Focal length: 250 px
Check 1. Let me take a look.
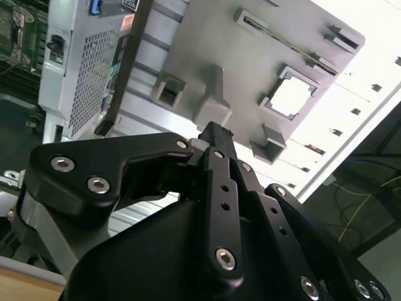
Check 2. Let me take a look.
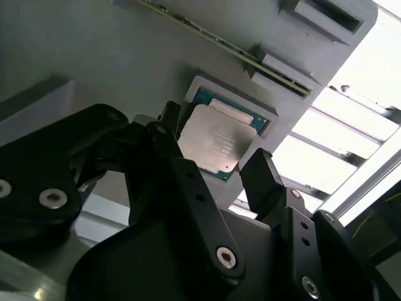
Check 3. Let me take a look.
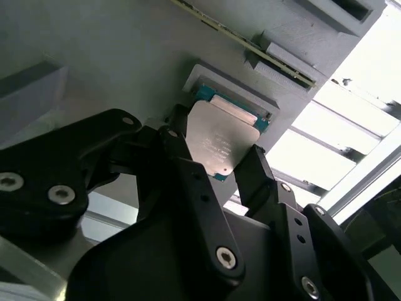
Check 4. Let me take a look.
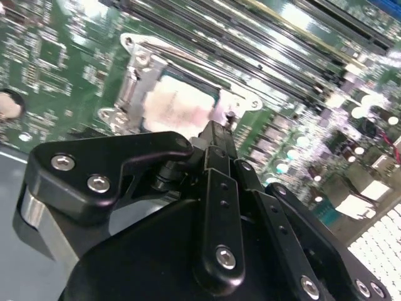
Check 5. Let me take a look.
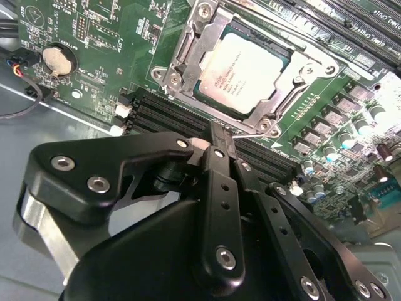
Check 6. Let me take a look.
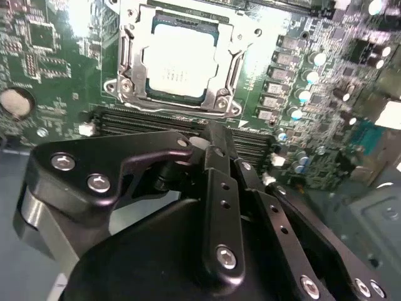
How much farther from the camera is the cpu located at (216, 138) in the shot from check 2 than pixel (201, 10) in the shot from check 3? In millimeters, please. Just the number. 28
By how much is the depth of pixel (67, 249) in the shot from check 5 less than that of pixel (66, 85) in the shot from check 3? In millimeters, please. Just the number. 94
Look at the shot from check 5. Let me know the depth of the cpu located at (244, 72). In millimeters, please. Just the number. 153
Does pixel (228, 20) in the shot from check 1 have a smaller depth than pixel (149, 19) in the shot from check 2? No
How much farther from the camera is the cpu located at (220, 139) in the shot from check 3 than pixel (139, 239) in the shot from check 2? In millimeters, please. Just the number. 80
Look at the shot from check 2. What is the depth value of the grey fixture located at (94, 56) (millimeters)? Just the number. 150
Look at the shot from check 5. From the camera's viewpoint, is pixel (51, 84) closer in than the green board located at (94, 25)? No
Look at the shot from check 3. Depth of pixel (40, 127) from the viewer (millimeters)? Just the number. 174
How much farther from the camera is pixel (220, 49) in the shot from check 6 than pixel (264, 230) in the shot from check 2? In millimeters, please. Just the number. 75
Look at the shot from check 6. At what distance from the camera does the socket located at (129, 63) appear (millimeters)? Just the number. 168
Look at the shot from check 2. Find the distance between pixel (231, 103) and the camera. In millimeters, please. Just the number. 150
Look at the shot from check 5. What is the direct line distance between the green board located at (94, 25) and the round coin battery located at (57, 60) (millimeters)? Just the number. 39
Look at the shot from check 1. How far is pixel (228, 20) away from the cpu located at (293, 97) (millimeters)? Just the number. 132
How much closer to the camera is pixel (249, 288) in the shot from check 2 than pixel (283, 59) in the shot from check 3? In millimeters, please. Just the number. 56
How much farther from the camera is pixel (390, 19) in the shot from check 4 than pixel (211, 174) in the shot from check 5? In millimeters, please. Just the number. 55
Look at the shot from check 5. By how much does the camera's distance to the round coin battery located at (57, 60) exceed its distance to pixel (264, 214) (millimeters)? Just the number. 81
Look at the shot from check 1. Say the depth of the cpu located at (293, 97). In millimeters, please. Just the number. 337
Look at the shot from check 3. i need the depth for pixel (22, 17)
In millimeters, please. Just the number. 136
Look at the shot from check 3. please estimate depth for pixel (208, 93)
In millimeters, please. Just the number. 133
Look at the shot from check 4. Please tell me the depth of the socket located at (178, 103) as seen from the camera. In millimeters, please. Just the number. 172
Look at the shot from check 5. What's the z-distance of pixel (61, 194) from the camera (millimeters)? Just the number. 65
